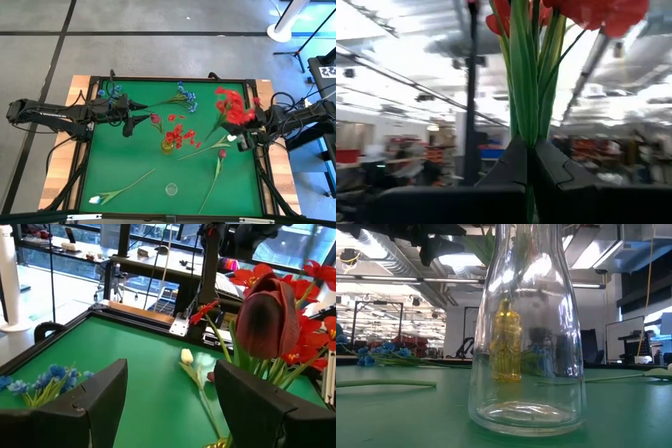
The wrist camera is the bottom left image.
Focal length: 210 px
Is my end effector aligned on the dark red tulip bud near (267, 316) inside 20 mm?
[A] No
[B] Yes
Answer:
[A] No
